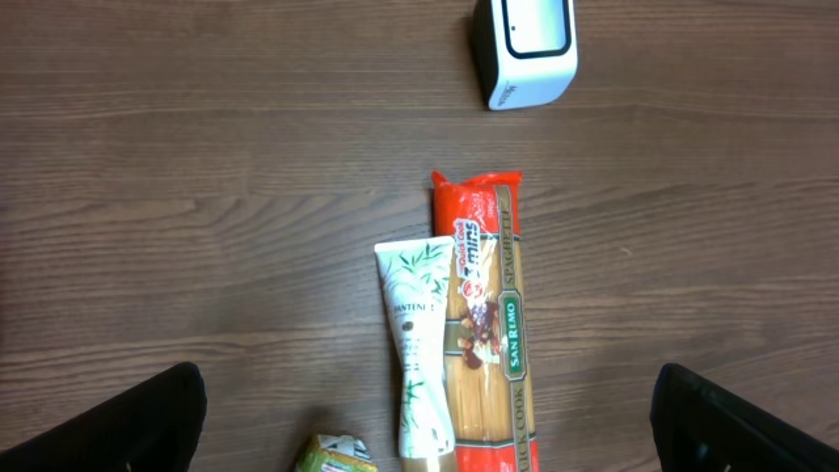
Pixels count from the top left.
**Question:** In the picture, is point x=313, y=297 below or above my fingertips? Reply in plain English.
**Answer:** Point x=313, y=297 appears above the fingertips in the picture.

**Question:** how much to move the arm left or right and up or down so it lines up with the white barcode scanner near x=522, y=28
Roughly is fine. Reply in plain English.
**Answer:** Shift 10cm right and 7cm up.

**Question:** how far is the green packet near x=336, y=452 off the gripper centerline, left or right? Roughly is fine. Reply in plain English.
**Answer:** 7cm left or so.

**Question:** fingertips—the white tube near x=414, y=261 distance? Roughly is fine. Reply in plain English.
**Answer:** The fingertips are 29cm from the white tube near x=414, y=261.

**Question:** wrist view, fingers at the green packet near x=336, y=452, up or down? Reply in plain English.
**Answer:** Down, in its own frame.

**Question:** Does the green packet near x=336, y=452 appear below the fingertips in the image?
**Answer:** Yes.

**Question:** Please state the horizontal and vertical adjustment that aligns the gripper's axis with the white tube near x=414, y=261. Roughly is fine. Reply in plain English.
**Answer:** To center the white tube near x=414, y=261 on the tool axis, the gripper moves 1cm left and 12cm down.

